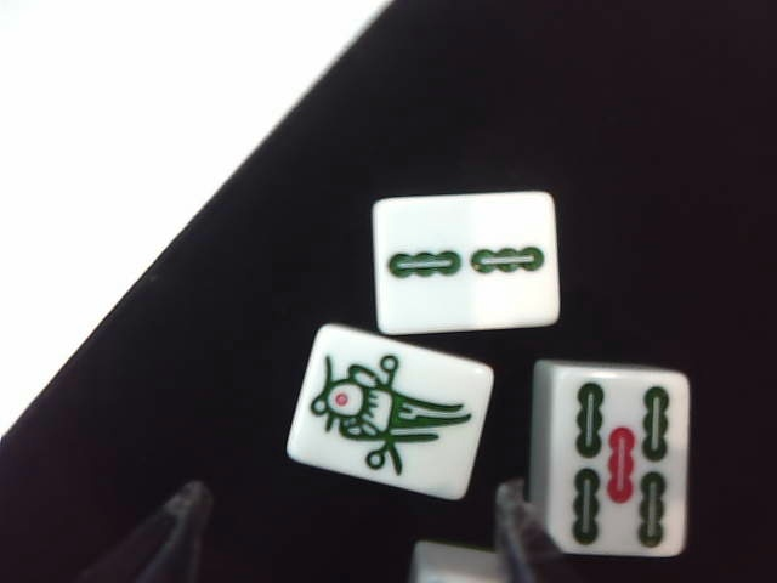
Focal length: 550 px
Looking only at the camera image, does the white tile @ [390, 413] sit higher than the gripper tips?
Yes.
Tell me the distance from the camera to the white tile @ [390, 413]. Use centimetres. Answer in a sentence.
The camera is 13 cm from the white tile @ [390, 413].
